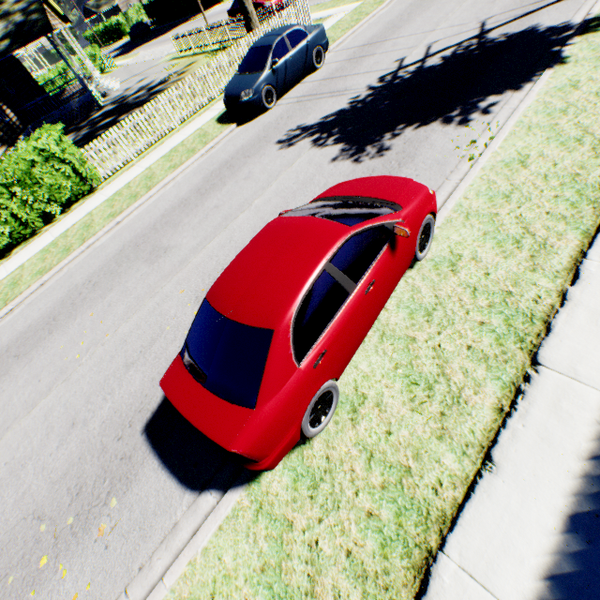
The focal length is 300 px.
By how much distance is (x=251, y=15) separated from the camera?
16.0 meters

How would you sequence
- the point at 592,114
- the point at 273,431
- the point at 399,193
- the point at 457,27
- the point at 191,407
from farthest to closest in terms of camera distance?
the point at 457,27, the point at 592,114, the point at 399,193, the point at 191,407, the point at 273,431

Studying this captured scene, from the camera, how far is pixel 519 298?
13.0ft

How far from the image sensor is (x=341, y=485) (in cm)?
337

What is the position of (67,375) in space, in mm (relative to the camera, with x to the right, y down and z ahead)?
(-4723, 1530, 6082)

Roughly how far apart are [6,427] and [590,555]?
28.6 feet

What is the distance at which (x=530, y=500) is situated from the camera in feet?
9.27

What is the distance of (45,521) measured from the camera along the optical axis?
4.36m

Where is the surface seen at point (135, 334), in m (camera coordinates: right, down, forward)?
(-3.38, 0.70, 6.16)

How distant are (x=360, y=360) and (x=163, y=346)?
3.76 m

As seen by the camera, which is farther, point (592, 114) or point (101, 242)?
point (101, 242)

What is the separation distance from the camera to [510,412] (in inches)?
129

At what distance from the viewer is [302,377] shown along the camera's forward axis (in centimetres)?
314

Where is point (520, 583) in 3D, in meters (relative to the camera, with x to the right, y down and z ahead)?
(1.87, 2.41, 2.55)

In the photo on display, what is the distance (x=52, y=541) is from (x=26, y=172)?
11564mm

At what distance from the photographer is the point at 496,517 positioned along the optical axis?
9.28 feet

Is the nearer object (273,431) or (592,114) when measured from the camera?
(273,431)

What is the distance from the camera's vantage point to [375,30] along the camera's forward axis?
1278 centimetres

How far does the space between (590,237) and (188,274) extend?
7049 mm

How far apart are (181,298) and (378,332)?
13.8ft

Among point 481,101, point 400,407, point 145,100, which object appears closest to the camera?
point 400,407

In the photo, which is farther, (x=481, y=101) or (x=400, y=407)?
(x=481, y=101)

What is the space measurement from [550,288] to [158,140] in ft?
49.8
